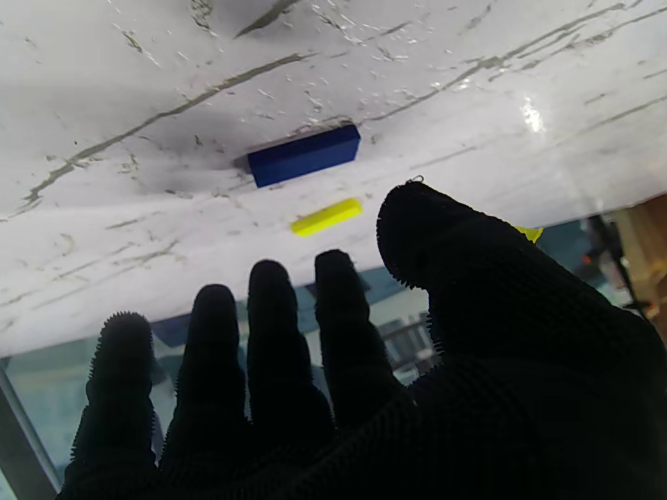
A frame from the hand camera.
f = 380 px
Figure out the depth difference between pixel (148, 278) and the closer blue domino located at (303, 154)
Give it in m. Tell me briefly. The gap is 0.110 m.
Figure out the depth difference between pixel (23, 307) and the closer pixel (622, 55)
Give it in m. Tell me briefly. The gap is 0.064 m.
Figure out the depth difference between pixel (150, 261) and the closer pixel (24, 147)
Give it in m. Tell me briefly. The gap is 0.122 m.
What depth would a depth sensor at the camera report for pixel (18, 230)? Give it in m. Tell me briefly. 0.137 m.
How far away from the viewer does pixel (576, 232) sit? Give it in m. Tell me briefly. I'd estimate 1.101 m.
